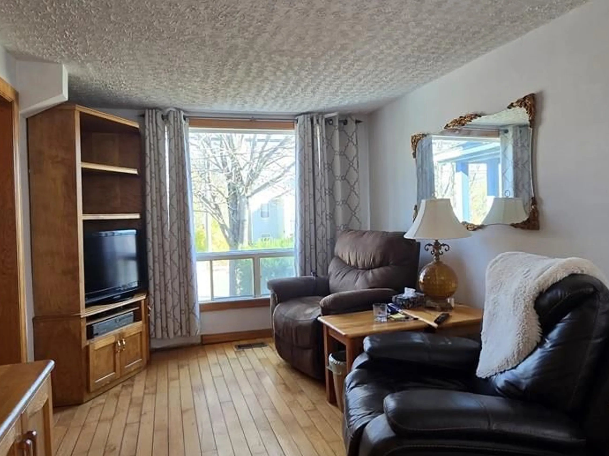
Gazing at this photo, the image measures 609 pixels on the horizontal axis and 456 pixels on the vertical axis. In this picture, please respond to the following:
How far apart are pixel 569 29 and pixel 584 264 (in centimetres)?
139

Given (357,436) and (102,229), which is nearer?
(357,436)

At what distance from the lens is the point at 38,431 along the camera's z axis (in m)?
1.30

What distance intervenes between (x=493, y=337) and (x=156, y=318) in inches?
118

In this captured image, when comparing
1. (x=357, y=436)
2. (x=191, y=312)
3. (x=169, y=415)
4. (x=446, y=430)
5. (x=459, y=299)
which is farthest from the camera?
(x=191, y=312)

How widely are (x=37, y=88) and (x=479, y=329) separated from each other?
3198 millimetres

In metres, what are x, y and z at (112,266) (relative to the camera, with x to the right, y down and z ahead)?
(-1.55, 0.31, 3.23)

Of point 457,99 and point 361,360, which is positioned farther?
point 457,99

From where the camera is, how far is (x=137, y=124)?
3587 millimetres

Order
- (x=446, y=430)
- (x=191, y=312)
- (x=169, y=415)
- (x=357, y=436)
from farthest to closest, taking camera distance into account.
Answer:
1. (x=191, y=312)
2. (x=169, y=415)
3. (x=357, y=436)
4. (x=446, y=430)

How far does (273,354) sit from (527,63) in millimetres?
2979

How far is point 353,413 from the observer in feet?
5.45

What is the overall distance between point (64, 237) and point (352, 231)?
7.86ft

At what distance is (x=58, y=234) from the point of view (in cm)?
280

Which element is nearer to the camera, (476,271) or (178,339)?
(476,271)

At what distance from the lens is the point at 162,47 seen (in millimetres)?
2346

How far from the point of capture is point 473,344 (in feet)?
6.70

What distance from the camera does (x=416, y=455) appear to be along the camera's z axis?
1.26m

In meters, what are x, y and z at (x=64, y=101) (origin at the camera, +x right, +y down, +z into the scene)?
(-1.61, -0.85, 2.67)

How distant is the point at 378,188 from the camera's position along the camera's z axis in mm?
4243

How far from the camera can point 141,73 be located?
2.81m

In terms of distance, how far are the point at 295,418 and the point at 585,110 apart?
7.78ft

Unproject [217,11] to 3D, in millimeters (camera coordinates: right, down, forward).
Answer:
(-422, -1051, 1951)
